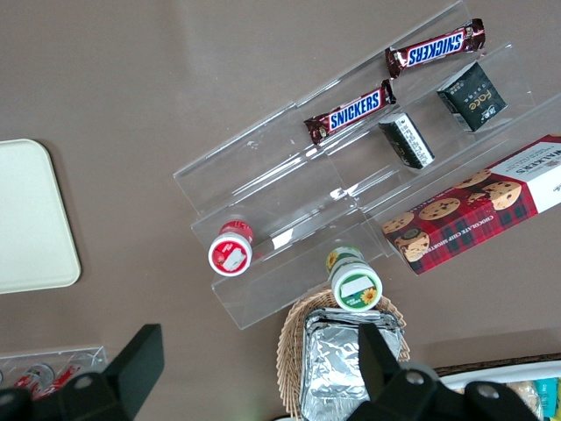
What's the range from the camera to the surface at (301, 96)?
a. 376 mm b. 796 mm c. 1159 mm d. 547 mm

d. 547 mm

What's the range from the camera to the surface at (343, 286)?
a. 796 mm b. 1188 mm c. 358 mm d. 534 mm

c. 358 mm

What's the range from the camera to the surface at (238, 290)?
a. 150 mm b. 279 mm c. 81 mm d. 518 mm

d. 518 mm

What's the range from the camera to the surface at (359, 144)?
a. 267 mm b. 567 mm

b. 567 mm

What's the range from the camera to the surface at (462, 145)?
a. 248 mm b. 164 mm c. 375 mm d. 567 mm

d. 567 mm

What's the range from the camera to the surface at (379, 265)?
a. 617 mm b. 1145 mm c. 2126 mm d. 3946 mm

a. 617 mm

